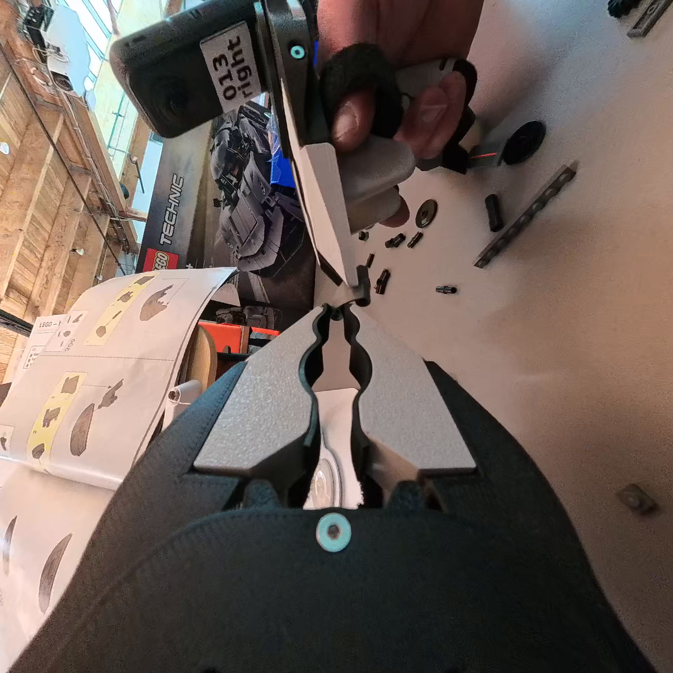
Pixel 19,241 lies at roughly 346.9 cm from the camera.
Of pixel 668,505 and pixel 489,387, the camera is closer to pixel 668,505.
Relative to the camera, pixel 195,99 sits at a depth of 17.3 cm.
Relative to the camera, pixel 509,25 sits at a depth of 19.7 cm.
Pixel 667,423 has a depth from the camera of 10.6 cm.
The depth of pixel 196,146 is 45.7 cm.
